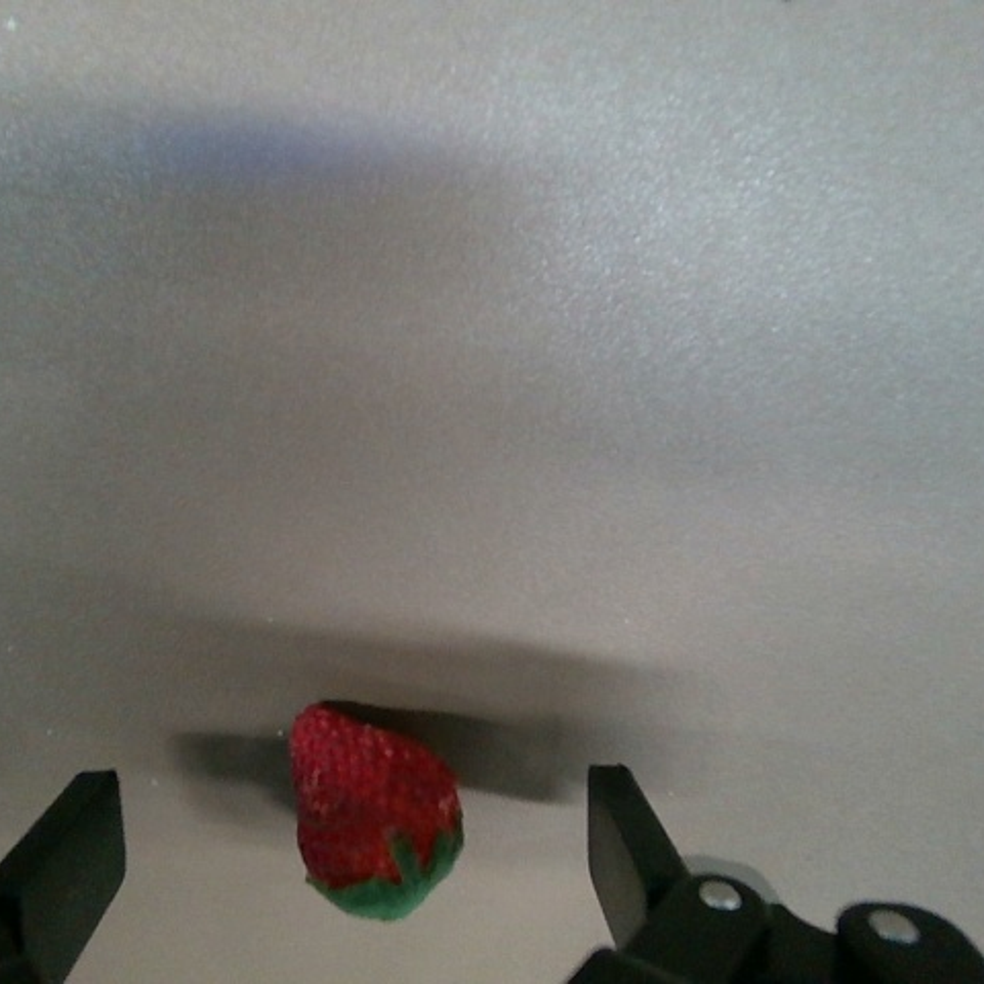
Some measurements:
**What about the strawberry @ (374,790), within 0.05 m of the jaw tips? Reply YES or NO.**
YES.

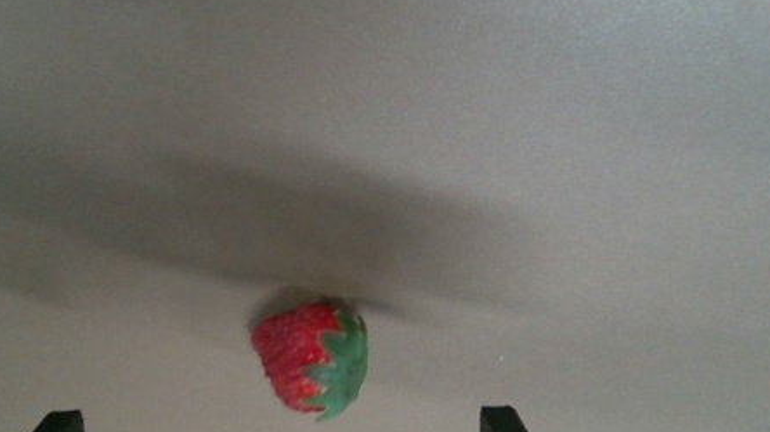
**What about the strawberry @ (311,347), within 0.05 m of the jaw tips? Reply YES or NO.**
YES.

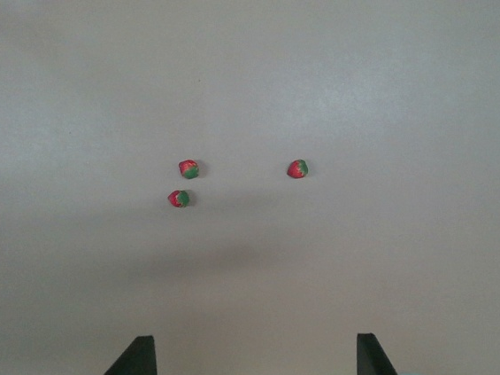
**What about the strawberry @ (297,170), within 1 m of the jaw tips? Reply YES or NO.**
YES.

